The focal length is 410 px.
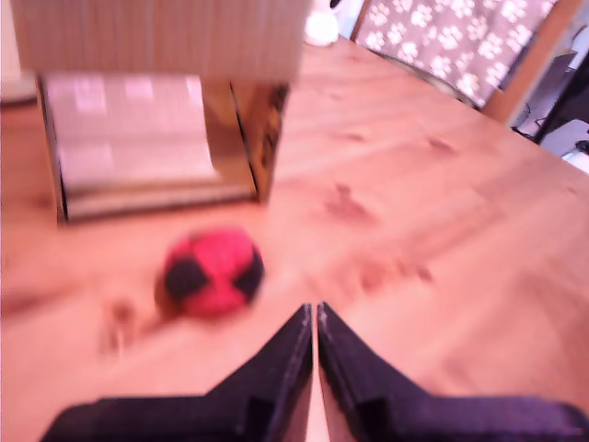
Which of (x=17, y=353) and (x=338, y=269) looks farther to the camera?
(x=338, y=269)

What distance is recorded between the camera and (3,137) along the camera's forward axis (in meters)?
0.34

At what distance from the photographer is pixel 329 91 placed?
1.847 feet

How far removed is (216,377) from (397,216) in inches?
8.53

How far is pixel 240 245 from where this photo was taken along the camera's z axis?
0.25 m

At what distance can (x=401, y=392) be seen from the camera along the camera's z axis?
7.7cm

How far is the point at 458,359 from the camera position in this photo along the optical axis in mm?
266

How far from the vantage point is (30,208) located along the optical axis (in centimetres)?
29.3

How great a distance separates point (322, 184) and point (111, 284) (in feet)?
0.67

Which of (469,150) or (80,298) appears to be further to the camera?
(469,150)

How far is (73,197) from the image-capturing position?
11.34 inches

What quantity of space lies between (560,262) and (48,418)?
1.290ft

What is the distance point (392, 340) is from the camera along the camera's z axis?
0.27 meters

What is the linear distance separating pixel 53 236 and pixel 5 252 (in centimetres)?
2.9

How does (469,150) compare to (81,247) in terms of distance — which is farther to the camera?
(469,150)

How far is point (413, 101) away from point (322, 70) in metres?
0.14

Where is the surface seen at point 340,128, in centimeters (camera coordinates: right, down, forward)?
(5.0, -11.2, 48.5)

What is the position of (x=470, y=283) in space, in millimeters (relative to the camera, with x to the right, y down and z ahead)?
(135, 45, 324)

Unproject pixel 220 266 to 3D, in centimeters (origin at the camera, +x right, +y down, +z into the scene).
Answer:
(-4.4, 2.4, 23.8)

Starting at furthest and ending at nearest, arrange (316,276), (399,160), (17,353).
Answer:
(399,160)
(316,276)
(17,353)

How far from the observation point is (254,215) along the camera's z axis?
1.096 feet

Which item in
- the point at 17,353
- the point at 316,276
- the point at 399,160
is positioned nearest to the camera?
the point at 17,353

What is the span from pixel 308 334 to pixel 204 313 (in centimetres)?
14.9
